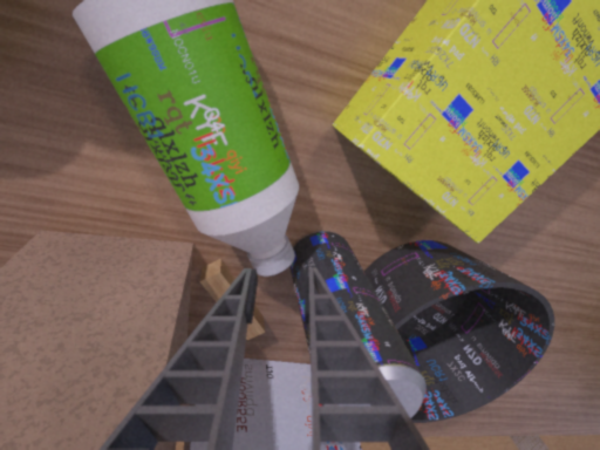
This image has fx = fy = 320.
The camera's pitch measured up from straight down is 30 degrees.
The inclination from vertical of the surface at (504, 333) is 12 degrees.
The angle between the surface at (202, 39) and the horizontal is 29 degrees.
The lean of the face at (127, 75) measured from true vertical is 55 degrees.
